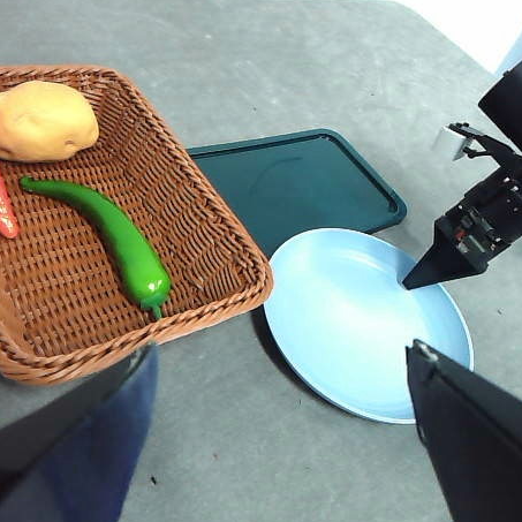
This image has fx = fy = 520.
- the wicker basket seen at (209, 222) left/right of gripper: Left
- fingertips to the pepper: 30 centimetres
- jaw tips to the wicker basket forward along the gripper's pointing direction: 29 centimetres
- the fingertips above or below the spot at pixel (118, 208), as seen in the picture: Below
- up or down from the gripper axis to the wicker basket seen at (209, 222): Down
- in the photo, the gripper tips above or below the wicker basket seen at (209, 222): Below
